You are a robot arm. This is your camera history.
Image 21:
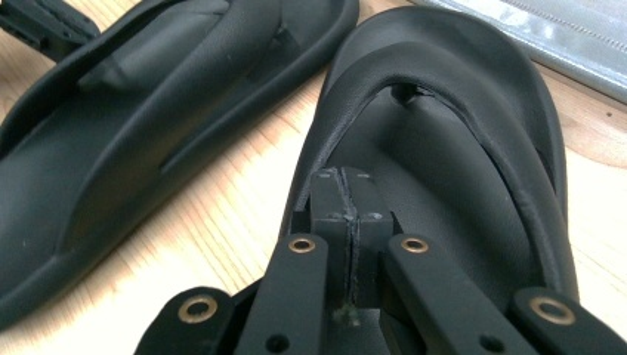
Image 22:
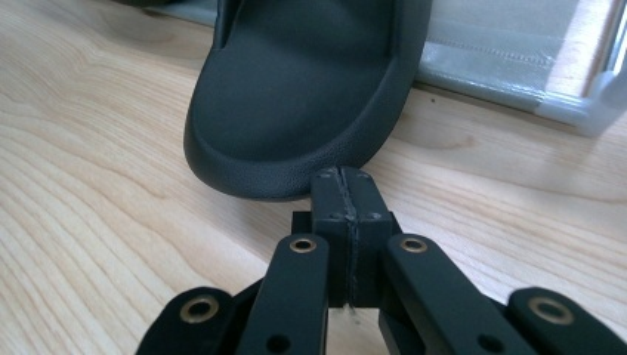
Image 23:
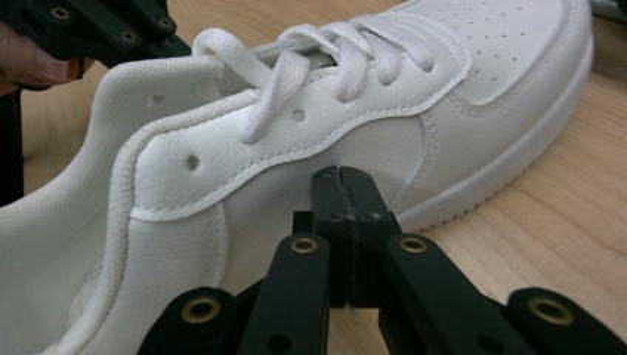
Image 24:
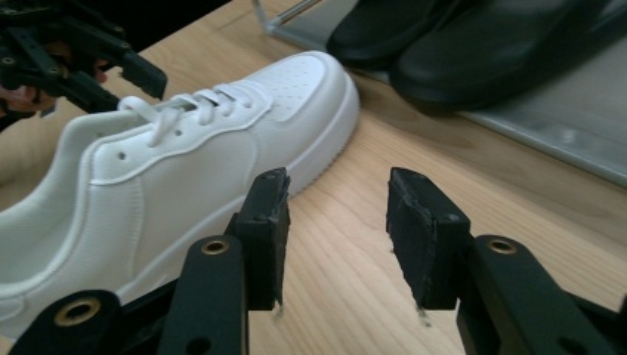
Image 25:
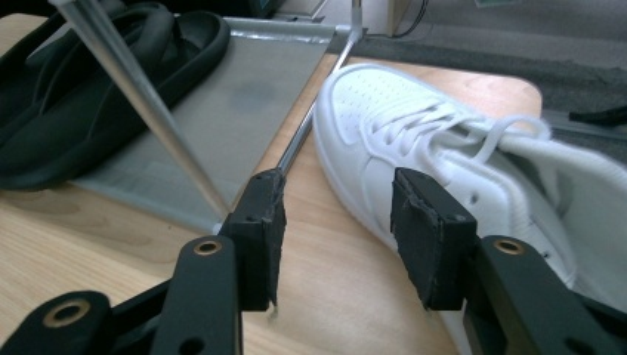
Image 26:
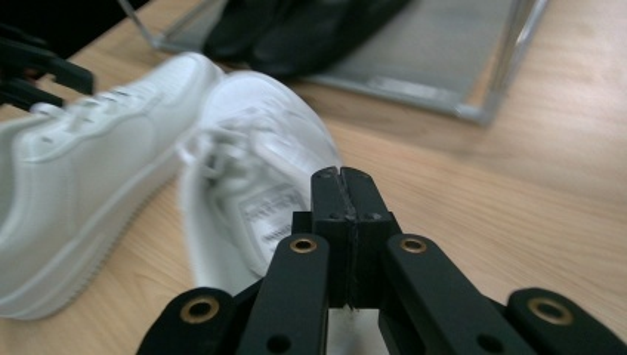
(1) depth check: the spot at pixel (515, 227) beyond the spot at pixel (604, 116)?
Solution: nope
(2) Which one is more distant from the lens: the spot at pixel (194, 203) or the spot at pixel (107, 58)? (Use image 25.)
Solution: spot at pixel (194, 203)
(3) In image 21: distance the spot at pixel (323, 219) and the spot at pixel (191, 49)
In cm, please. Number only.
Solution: 11.0
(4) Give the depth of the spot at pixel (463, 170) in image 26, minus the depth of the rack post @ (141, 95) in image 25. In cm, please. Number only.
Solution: 12.2
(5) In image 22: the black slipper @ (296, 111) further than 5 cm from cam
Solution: yep
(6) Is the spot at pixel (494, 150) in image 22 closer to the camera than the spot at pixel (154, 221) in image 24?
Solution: yep
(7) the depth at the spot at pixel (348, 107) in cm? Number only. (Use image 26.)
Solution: 30.9
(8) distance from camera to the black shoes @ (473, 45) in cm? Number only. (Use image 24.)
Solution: 24.1
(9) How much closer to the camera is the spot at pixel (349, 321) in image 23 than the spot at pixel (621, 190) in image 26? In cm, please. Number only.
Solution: 6.9
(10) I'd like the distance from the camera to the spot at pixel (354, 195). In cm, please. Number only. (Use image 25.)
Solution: 19.8
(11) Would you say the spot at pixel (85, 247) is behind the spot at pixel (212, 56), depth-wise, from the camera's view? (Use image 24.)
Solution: nope
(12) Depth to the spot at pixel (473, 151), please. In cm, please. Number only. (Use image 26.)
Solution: 24.7
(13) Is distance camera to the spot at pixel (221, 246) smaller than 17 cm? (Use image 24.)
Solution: yep
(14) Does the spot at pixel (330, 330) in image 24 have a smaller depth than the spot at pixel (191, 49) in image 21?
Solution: nope
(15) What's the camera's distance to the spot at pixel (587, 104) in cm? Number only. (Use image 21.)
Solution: 16.2
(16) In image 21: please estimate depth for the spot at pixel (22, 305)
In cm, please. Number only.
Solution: 14.8
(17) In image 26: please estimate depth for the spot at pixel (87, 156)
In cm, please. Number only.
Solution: 23.6
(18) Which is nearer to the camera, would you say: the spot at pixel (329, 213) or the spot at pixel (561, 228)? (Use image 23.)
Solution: spot at pixel (329, 213)
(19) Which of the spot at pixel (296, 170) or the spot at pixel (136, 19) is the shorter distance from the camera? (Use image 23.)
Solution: spot at pixel (296, 170)
